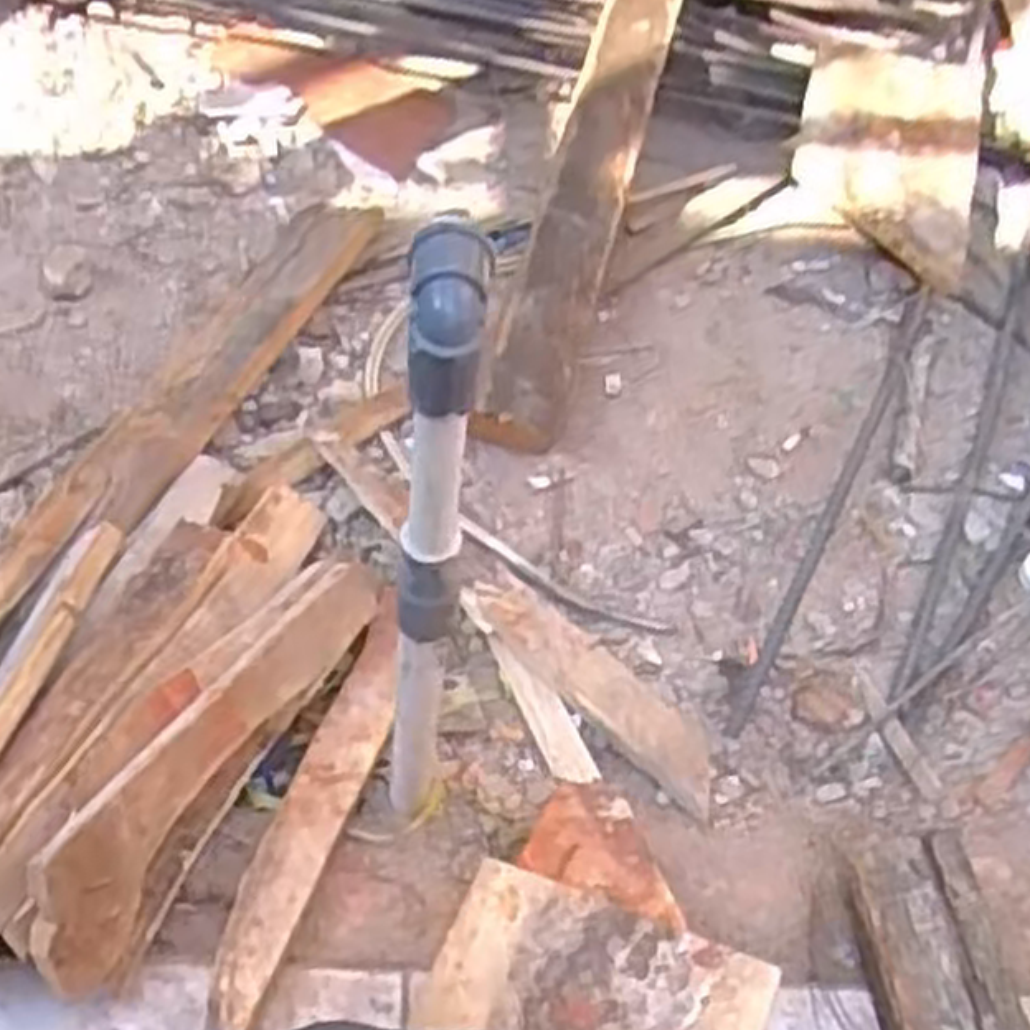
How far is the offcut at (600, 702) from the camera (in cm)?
94.5
